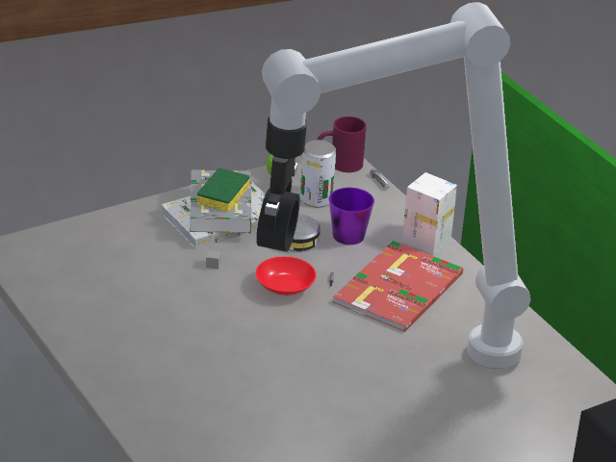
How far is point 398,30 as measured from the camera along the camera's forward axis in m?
6.223

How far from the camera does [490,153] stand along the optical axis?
3.042 metres

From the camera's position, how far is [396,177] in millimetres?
5457

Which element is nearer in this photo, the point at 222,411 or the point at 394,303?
the point at 222,411

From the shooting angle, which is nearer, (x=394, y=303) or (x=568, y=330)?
(x=394, y=303)

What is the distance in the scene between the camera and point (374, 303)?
341.3cm

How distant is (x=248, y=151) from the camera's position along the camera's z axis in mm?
5533

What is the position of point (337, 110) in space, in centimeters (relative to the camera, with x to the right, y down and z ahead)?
(9.1, -37.5, 576.3)

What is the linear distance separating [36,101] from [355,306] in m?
2.537

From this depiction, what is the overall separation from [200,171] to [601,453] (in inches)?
51.74

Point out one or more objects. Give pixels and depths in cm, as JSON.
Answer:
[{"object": "can", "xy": [318, 173], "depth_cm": 364.5}, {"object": "block", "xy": [213, 259], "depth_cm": 348.9}]

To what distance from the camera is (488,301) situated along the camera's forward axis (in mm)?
3221

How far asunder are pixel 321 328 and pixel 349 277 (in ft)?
0.563

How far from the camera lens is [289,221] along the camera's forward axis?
3.070 metres

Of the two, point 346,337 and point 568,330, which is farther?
point 568,330

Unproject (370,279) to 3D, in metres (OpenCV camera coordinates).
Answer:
(0.116, 0.091, 3.476)

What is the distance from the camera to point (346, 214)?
3538 millimetres

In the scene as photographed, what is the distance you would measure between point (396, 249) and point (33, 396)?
1.342 metres
